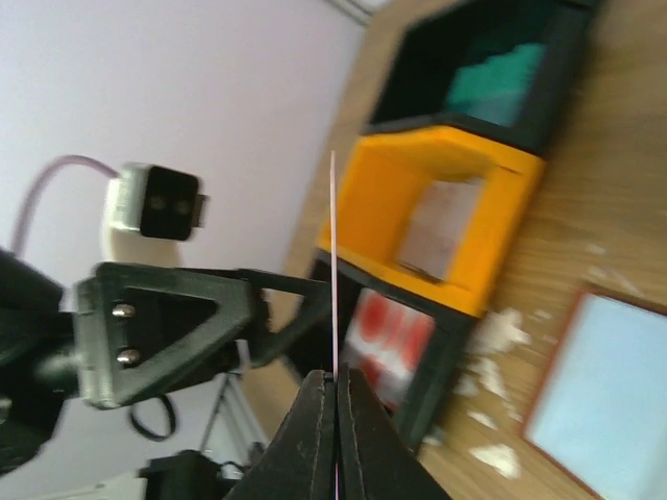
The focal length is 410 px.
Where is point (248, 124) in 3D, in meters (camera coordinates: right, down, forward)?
(-0.150, -0.221, 0.707)

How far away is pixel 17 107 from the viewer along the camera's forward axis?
569 mm

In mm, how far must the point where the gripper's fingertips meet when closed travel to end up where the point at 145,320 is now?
130

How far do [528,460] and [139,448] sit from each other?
69.2cm

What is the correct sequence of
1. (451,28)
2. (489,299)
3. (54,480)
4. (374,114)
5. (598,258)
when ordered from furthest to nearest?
(54,480), (374,114), (451,28), (489,299), (598,258)

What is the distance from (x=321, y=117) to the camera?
759 mm

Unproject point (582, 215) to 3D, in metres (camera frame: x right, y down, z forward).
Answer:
(0.164, -0.024, 0.268)

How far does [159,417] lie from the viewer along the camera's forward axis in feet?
2.35

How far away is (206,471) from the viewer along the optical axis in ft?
1.43

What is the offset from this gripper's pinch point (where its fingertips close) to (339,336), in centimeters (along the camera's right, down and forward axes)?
(0.4, 5.9, 34.5)

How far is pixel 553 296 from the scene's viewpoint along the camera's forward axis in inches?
10.54

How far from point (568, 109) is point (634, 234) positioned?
117mm

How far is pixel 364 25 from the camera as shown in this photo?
2.539 feet

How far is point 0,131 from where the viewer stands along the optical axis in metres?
0.56

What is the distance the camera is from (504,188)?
0.28 meters

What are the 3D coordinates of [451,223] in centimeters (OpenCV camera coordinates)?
(10.2, -2.5, 35.8)

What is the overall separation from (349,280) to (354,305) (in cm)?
2.9

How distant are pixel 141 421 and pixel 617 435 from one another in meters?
0.72

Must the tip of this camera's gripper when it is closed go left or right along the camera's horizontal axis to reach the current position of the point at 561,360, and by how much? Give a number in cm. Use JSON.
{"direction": "right", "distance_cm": 14.0}

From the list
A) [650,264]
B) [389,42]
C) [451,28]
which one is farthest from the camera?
[389,42]

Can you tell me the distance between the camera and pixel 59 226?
2.004ft

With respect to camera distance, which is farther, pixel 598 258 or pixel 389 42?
pixel 389 42

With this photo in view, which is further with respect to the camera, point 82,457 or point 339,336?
point 82,457

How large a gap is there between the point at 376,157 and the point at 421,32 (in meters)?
0.13

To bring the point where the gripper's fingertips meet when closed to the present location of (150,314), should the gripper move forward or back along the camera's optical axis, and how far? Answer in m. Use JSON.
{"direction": "forward", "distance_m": 0.096}

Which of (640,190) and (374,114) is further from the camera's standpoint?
(374,114)

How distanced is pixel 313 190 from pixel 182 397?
1.448 ft
